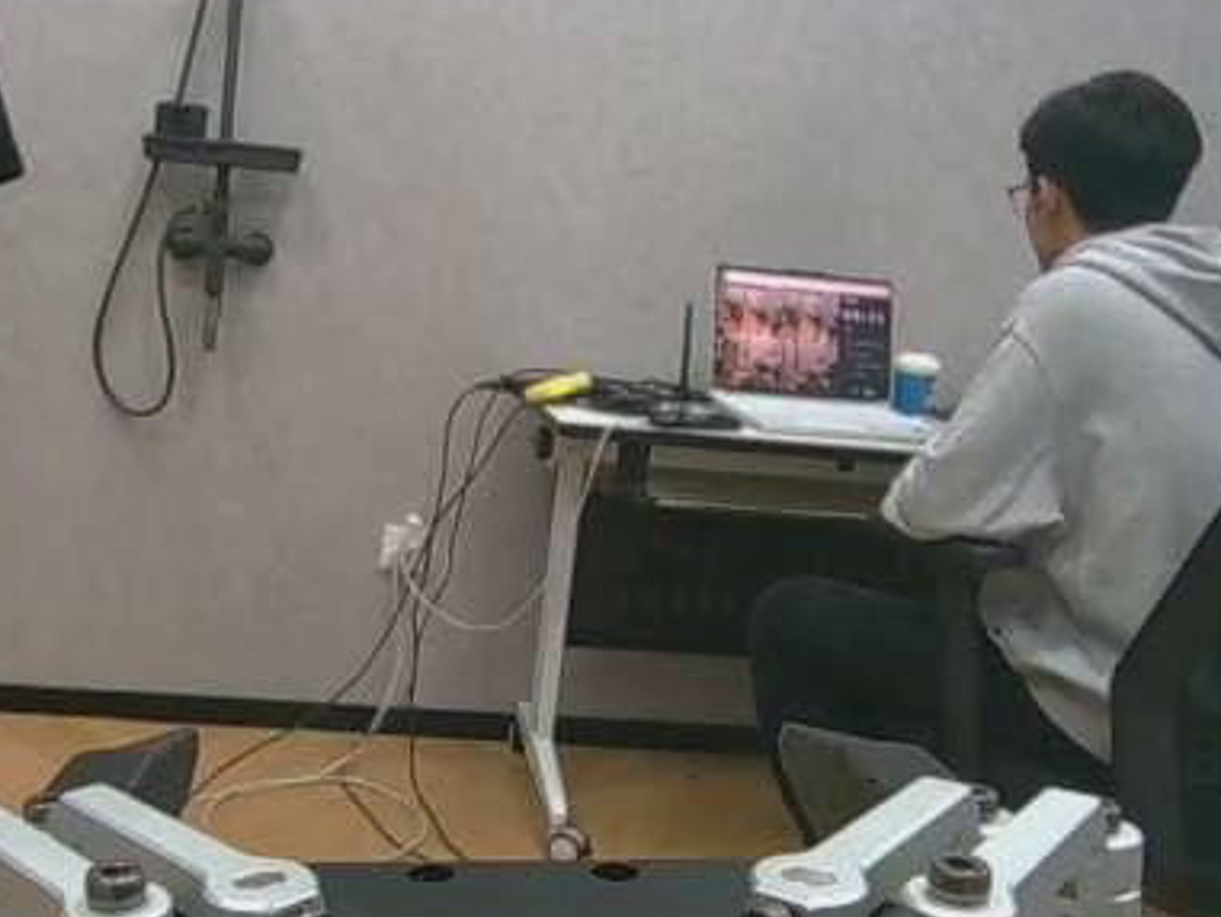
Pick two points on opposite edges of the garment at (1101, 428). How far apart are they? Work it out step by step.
Actual span ≈ 52.9 cm
Endpoints: (993, 633), (1208, 228)
Span in pixels = √((1208 − 993)² + (633 − 228)²) = 459 px
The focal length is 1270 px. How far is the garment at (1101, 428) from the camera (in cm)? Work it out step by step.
Depth = focal length × actual span ÷ span in pixels = 1270 × 52.9 ÷ 459 = 146.4 cm
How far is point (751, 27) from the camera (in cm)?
232.5
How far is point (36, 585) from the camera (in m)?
2.417
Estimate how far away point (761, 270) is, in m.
2.241
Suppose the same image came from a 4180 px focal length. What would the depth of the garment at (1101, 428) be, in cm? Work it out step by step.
Depth = focal length × actual span ÷ span in pixels = 4180 × 52.9 ÷ 459 = 481.7 cm
